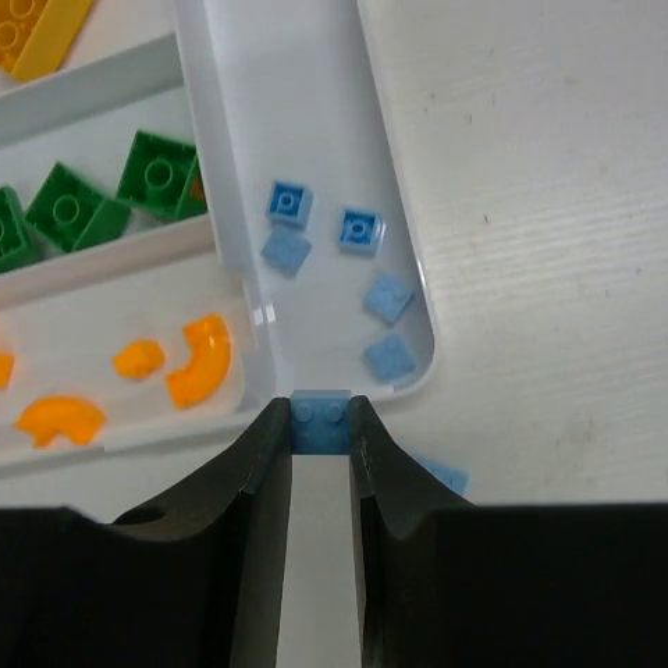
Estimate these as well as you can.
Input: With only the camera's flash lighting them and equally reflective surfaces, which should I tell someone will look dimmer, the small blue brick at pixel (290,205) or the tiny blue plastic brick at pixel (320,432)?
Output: The small blue brick.
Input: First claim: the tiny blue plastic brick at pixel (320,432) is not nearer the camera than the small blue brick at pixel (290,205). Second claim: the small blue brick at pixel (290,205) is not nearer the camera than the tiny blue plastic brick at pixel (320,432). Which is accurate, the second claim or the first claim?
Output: The second claim.
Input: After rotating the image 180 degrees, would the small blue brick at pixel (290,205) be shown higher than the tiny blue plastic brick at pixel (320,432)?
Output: No.
